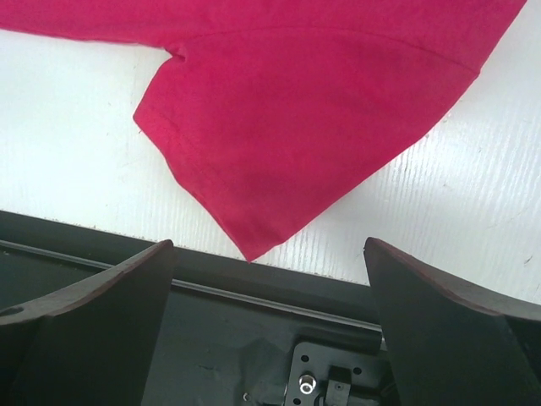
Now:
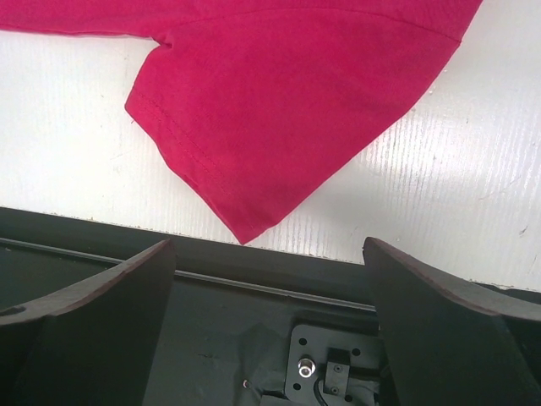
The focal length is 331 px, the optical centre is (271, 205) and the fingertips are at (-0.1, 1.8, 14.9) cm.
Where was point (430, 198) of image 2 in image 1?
[438, 224]
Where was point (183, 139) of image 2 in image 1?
[193, 153]
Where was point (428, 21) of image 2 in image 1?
[447, 51]
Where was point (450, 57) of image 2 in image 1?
[468, 87]
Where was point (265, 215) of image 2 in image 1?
[273, 233]
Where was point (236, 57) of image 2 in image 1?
[250, 74]
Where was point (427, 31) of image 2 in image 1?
[446, 61]
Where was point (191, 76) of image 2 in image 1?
[203, 90]
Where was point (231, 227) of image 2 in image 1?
[238, 244]
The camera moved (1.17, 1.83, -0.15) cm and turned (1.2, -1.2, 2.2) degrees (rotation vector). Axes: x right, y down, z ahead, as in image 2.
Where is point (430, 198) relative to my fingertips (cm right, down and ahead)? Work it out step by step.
In image 1: (438, 224)
Lens distortion: small
Corrected for the turn = (438, 224) rotated by (-1.2, 1.2, -2.2) degrees = (448, 225)
Parallax in y = 225 - 198 = 27 px
Pixels from centre = 225 - 205 = 20 px
Depth = (focal length × move down - pixels from centre × move ahead) / parallax = (331 × 1.83 - 20 × (-0.15)) / 27 = (605.73 - (-3)) / 27 = 608.73 / 27 = 22.5 cm
Right of the camera = (x - centre x) × depth / focal length = (430 - 271) × 22.5 / 331 = 10.8 cm
Down from the camera = (y - centre y) × depth / focal length = (198 - 205) × 22.5 / 331 = -0.5 cm
Offset = (right, down, depth) - fingertips = (10.8, -0.5, 22.5) - (-0.1, 1.8, 14.9) = (10.9, -2.3, 7.6) cm
Between the fingers? no
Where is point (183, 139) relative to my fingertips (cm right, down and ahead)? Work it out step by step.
In image 1: (193, 153)
Lens distortion: small
Corrected for the turn = (193, 153) rotated by (-1.2, 1.2, -2.2) degrees = (199, 163)
Parallax in y = 163 - 139 = 24 px
Pixels from centre = 163 - 205 = -42 px
Depth = (focal length × move down - pixels from centre × move ahead) / parallax = (331 × 1.83 - (-42) × (-0.15)) / 24 = (605.73 - 6.3) / 24 = 599.43 / 24 = 25.0 cm
Right of the camera = (x - centre x) × depth / focal length = (183 - 271) × 25.0 / 331 = -6.6 cm
Down from the camera = (y - centre y) × depth / focal length = (139 - 205) × 25.0 / 331 = -5.0 cm
Offset = (right, down, depth) - fingertips = (-6.6, -5.0, 25.0) - (-0.1, 1.8, 14.9) = (-6.5, -6.8, 10.1) cm
Between the fingers? no
